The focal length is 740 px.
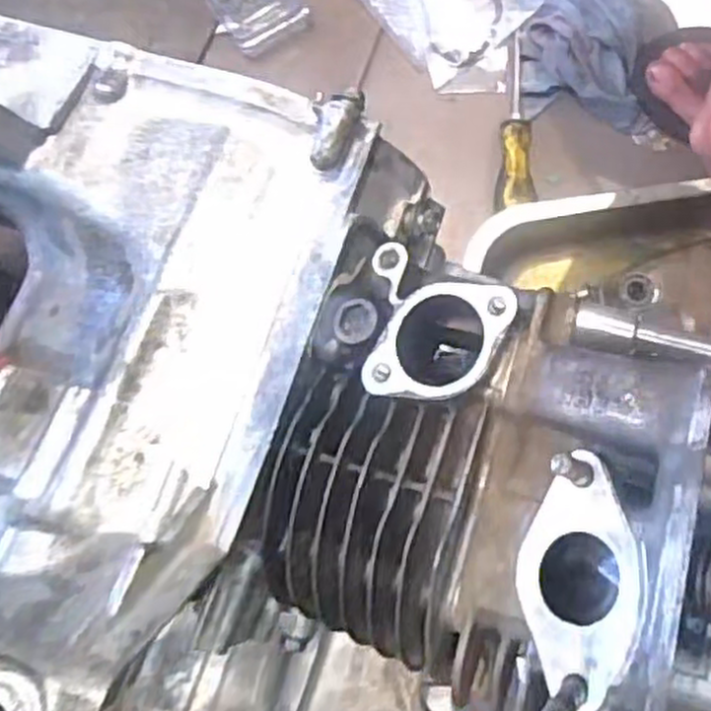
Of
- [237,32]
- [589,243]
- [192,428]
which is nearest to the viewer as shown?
[192,428]

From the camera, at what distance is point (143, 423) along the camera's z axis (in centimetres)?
26.6

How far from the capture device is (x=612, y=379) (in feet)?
0.70

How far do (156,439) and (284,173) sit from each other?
0.309 feet

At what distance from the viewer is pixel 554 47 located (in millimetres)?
583

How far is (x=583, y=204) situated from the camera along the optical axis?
529mm

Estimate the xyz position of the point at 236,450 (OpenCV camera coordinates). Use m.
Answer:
(-0.034, 0.025, 0.264)

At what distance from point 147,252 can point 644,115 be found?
47.1 centimetres

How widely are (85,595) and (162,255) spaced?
0.10m

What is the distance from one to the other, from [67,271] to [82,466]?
0.07 meters

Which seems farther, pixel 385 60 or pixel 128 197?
pixel 385 60

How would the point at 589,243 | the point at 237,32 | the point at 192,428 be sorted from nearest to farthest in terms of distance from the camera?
the point at 192,428 → the point at 589,243 → the point at 237,32

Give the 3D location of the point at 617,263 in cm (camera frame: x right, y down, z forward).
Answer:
(21.5, -7.3, 58.3)

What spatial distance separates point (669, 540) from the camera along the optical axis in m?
0.20

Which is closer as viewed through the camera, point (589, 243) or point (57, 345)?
point (57, 345)

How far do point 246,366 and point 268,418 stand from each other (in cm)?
1.9

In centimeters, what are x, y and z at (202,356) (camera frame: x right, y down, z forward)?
(-4.7, -0.4, 26.8)

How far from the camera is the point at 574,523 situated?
0.704 ft

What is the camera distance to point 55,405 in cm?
27.9

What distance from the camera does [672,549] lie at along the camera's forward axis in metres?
0.20

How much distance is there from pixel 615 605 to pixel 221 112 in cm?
20.1

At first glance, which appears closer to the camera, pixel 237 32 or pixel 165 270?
pixel 165 270

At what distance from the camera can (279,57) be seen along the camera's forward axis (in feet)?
2.13
